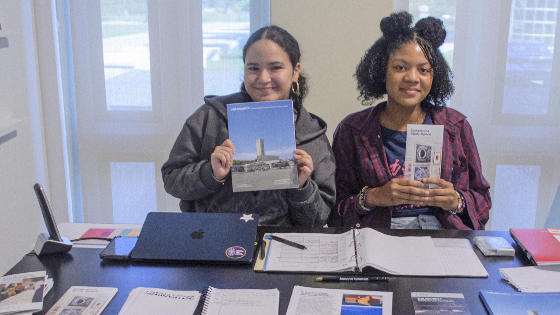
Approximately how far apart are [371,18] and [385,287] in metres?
1.94

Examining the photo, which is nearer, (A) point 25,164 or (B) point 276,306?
(B) point 276,306

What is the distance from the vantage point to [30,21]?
3.26m

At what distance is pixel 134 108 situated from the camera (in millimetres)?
3395

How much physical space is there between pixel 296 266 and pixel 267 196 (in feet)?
1.78

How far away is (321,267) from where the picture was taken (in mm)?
1600

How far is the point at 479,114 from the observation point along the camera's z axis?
3.20m

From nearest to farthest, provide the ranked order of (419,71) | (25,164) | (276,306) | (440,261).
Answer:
(276,306) < (440,261) < (419,71) < (25,164)

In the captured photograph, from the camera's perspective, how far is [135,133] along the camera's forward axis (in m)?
3.43

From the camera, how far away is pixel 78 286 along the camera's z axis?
1549 mm

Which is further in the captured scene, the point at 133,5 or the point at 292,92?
the point at 133,5

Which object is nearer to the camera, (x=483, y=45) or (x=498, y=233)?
(x=498, y=233)

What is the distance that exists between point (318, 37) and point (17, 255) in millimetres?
1940

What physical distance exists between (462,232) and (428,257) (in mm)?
294

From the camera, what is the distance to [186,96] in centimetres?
336

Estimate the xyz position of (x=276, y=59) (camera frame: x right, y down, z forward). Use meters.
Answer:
(-0.01, -0.36, 2.09)

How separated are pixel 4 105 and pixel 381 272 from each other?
218 cm

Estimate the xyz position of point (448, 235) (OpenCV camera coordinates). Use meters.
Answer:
(0.58, 0.27, 1.84)

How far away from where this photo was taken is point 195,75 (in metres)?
3.33

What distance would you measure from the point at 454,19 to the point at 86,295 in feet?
8.18

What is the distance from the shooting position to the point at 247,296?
4.72 ft

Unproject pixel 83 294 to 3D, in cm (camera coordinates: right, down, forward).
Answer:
(-51, 36, 149)

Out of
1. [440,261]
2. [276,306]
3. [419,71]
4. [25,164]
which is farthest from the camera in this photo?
[25,164]
